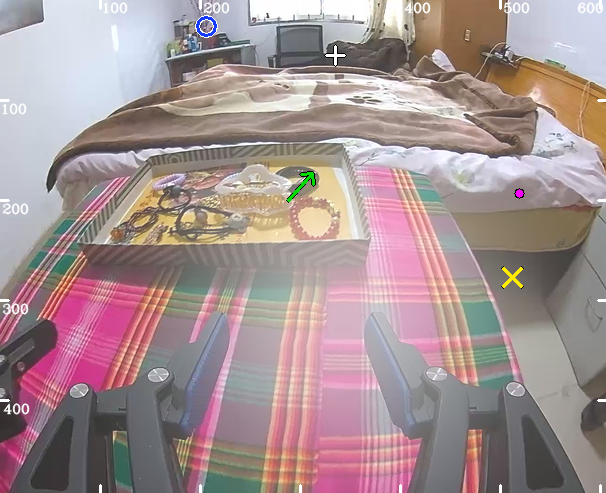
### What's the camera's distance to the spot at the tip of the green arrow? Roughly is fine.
0.37 m

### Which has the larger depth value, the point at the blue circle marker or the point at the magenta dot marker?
The point at the blue circle marker

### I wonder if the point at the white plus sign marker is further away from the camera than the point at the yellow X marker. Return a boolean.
True

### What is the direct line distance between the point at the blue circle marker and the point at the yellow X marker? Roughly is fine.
3.04 m

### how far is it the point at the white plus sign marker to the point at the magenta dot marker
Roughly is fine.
2.06 m

